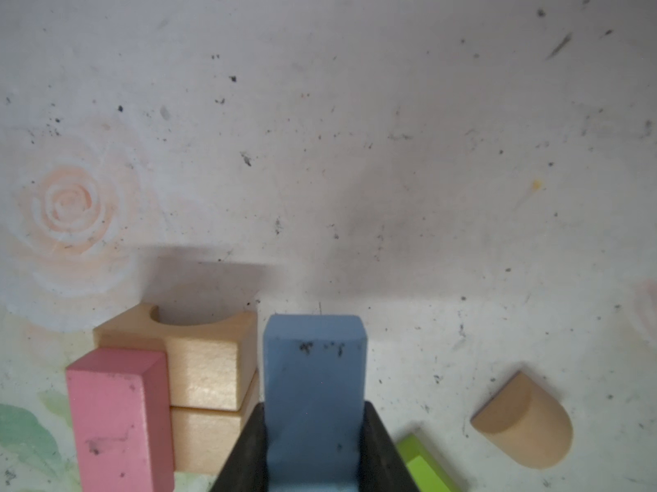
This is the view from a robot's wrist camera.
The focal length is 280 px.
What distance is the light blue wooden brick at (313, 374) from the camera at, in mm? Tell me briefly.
Roughly 75 millimetres from the viewpoint.
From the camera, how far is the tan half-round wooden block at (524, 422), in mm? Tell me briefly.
Close to 124 millimetres.
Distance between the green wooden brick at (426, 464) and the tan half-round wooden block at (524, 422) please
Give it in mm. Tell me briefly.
48 millimetres or so.
